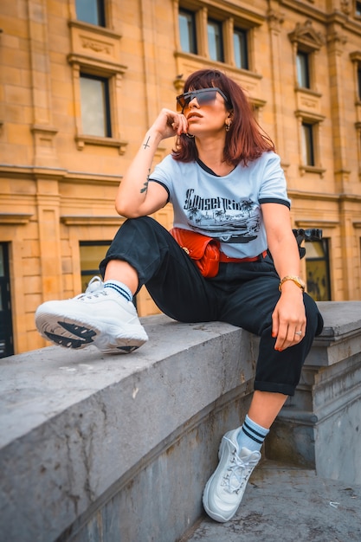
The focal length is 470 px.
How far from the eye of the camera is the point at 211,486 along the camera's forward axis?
180 cm

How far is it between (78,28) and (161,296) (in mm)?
10370

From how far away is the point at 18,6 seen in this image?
9820 mm

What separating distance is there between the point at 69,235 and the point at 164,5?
658 centimetres

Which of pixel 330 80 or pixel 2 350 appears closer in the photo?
pixel 2 350

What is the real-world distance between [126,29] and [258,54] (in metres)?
4.89

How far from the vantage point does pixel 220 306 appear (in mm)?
2271

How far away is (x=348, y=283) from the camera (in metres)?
17.2

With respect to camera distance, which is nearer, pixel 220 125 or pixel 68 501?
pixel 68 501

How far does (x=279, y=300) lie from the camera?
1.84m

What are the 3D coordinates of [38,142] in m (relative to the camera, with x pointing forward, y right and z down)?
(10.02, -3.00, -2.72)

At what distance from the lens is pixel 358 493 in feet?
6.35

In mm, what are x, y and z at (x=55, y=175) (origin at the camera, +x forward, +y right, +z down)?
(10055, -2642, -2028)

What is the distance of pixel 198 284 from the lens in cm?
220

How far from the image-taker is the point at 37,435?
0.96 m

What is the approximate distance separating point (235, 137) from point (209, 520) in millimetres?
1680

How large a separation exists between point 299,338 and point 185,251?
2.45 ft

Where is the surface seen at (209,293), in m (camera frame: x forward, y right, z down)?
(2.24, 0.13, 0.11)

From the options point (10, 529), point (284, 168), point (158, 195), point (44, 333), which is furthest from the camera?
point (284, 168)

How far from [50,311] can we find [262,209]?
1.13 m

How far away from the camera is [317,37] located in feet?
54.2

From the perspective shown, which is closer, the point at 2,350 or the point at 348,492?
the point at 348,492

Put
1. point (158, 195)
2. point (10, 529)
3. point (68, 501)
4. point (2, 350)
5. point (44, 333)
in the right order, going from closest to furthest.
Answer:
point (10, 529), point (68, 501), point (44, 333), point (158, 195), point (2, 350)
